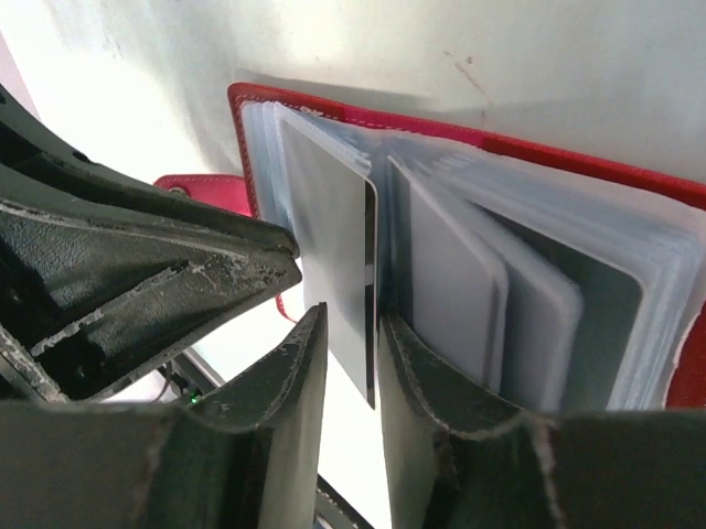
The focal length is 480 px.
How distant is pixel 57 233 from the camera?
0.135m

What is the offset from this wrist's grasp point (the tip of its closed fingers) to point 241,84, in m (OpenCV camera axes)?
(-0.038, -0.079, 0.014)

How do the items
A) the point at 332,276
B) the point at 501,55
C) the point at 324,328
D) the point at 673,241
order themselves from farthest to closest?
1. the point at 332,276
2. the point at 324,328
3. the point at 501,55
4. the point at 673,241

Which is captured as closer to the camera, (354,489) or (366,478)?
(366,478)

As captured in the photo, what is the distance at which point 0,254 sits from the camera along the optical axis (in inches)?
5.23

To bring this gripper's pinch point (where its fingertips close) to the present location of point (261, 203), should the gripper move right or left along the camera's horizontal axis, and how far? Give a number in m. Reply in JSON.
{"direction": "left", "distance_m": 0.033}

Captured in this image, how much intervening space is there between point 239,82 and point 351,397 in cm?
13.8

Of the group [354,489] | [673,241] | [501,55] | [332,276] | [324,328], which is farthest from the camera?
[354,489]

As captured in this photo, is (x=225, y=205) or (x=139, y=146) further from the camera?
(x=139, y=146)

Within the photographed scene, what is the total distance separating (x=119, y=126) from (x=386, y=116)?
9.19 inches

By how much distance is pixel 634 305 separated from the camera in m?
0.075

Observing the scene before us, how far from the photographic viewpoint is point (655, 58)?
7.3cm

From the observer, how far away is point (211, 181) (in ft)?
0.655

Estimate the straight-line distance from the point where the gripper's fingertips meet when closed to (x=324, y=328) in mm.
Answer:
25

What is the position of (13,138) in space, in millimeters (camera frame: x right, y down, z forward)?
(-107, -40, 150)

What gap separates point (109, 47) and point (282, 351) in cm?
22.5

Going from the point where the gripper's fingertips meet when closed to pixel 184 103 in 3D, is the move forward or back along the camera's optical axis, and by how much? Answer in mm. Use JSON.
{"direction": "forward", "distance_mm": 58}

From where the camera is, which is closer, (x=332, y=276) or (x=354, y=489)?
(x=332, y=276)

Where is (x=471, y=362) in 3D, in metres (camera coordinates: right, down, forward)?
(0.026, 0.022, 0.105)

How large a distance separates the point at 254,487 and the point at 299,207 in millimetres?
123

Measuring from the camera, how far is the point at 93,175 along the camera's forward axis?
155mm

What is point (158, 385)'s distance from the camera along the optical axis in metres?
0.468

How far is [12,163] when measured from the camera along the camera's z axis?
0.493 ft

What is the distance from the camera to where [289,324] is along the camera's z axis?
232 mm

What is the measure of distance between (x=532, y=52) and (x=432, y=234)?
40 millimetres

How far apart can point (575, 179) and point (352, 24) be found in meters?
0.066

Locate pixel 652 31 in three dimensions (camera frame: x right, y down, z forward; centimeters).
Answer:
(4.6, -3.6, 7.1)
